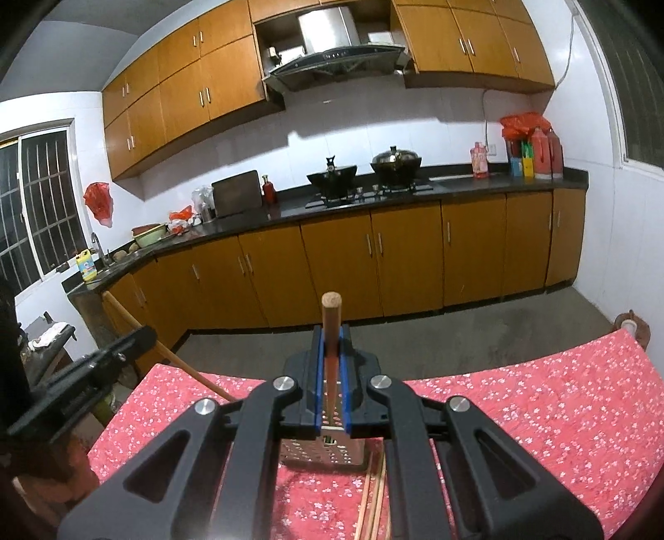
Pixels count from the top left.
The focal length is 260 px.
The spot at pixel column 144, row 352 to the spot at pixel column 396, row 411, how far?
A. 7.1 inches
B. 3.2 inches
A.
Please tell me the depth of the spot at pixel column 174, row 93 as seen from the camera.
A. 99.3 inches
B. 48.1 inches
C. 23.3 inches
B.
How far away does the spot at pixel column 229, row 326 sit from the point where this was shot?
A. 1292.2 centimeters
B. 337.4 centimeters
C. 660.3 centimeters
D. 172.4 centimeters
D.
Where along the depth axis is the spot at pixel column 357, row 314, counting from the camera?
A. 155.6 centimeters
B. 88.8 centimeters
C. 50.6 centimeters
A.
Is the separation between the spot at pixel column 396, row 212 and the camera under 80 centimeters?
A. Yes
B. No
B.
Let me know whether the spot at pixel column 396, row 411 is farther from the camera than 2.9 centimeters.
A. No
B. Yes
B.
